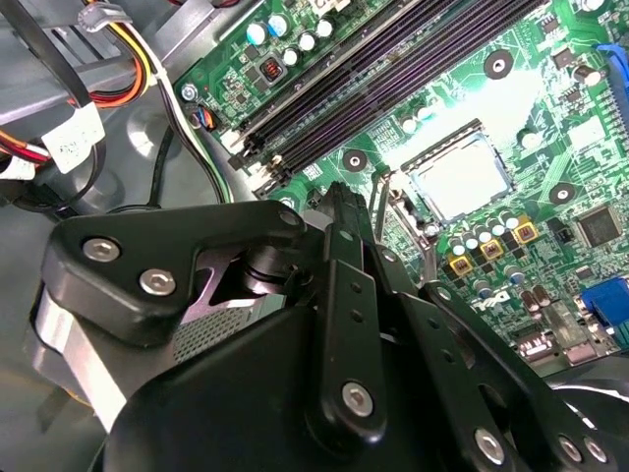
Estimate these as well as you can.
Which is the closer of the two, the spot at pixel (516, 341) or the spot at pixel (570, 417)? the spot at pixel (570, 417)
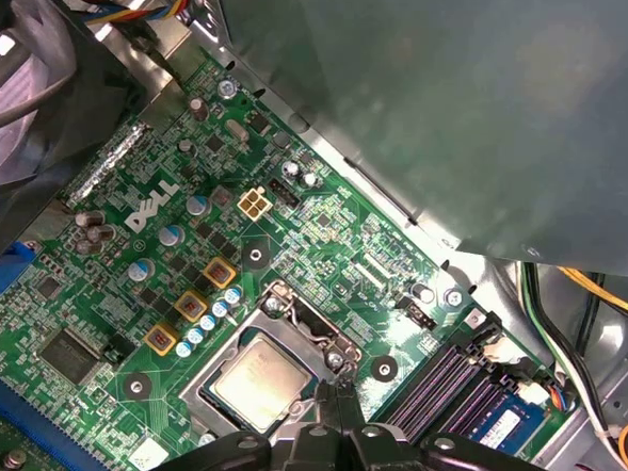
Which is the closer of the two, the spot at pixel (355, 368) or the spot at pixel (321, 407)? the spot at pixel (321, 407)
